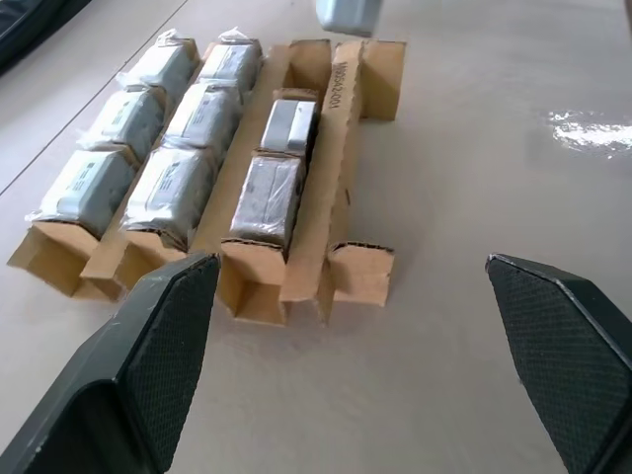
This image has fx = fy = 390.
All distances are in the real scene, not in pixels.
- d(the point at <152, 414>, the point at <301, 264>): 0.095 metres.
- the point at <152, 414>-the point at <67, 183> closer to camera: The point at <152, 414>.
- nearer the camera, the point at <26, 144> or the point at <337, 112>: The point at <337, 112>.
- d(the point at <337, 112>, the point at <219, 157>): 0.067 metres.
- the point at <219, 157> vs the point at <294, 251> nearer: The point at <294, 251>.
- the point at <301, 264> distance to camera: 0.155 metres.
